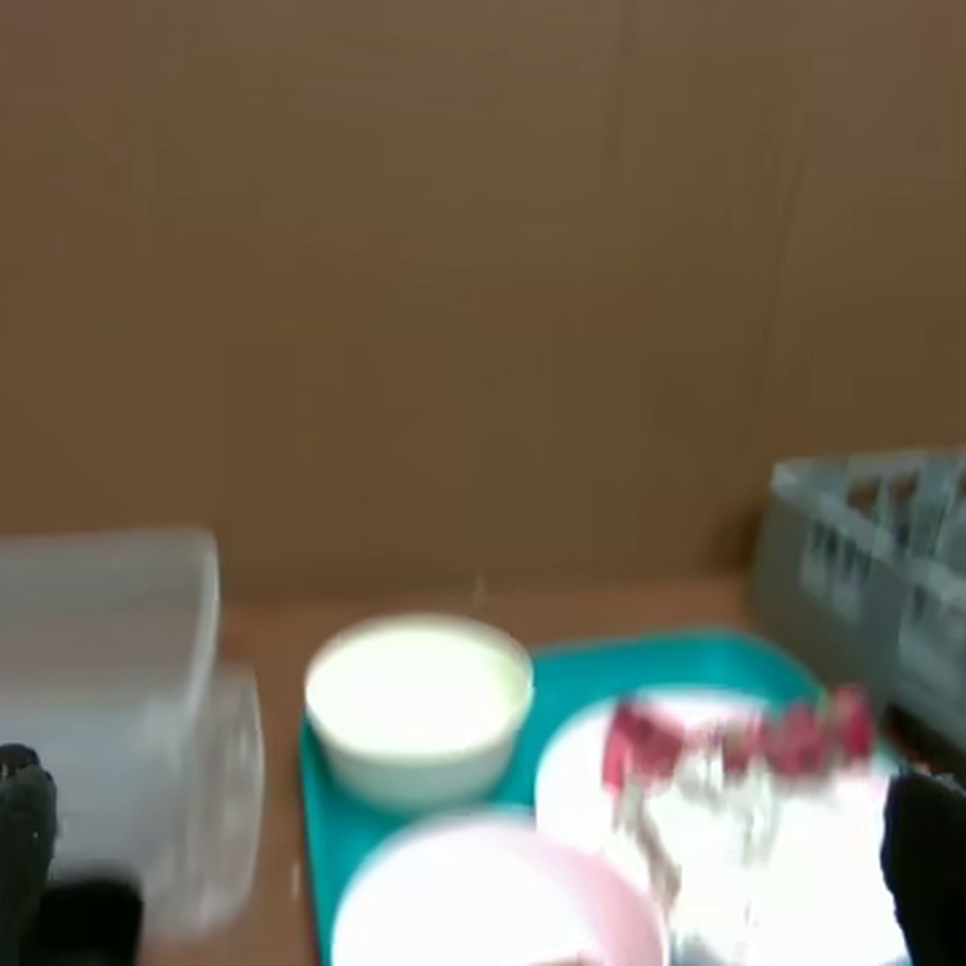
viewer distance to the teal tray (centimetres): 55
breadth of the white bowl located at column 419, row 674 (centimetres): 11
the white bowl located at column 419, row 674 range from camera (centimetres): 49
